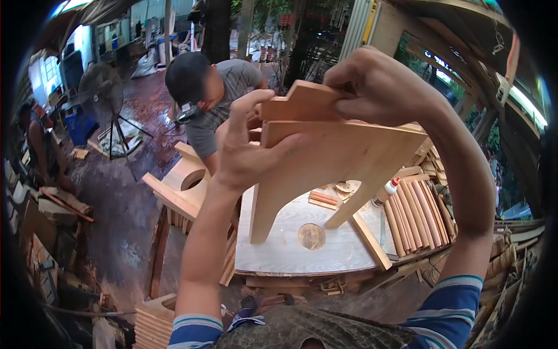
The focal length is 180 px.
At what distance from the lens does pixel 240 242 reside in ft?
1.975

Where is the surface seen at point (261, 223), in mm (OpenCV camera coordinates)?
(-47, 142, 473)

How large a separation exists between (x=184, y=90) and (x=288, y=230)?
643mm

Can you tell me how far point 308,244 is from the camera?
64.6cm

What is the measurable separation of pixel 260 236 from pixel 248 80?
70.5 cm

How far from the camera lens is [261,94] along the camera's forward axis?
0.578 ft

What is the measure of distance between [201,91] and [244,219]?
0.492 m

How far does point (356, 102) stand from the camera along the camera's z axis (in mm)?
160

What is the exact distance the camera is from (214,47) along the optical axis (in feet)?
5.555

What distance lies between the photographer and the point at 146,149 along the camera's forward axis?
6.559ft

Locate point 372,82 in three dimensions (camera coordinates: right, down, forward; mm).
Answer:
(83, -79, 130)

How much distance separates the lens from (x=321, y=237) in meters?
0.679

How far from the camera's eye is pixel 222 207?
0.779 feet

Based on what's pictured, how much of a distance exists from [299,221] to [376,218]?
41.0 cm

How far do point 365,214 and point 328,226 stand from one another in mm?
232

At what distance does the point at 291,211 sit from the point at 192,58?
70.2 cm

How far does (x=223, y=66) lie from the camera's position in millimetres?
707

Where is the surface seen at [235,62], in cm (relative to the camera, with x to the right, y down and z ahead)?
(-20.7, -52.0, 72.2)

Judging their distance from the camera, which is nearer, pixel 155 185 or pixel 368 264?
pixel 368 264
